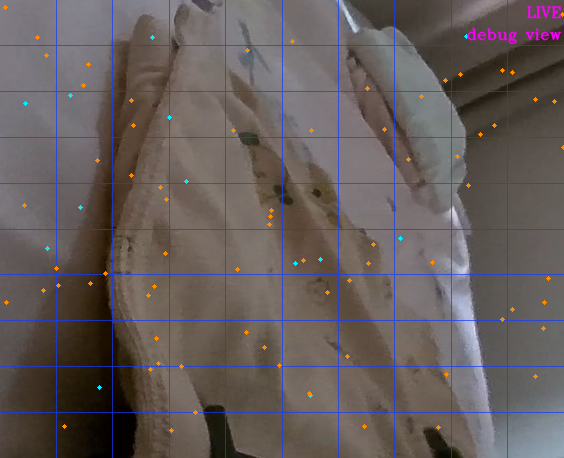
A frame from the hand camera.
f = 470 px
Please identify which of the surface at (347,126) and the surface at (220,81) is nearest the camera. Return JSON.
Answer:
{"result": "surface at (220,81)"}
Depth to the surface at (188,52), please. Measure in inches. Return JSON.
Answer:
{"result_in": 7}
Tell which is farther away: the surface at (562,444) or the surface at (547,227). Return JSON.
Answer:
{"result": "surface at (547,227)"}
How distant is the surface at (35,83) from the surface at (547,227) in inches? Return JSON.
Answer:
{"result_in": 62}
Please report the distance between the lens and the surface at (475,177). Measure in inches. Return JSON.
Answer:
{"result_in": 64}
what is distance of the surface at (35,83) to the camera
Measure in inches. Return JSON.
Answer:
{"result_in": 5}
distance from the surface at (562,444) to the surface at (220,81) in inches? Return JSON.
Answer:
{"result_in": 51}
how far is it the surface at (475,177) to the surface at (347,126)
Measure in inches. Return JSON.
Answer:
{"result_in": 50}
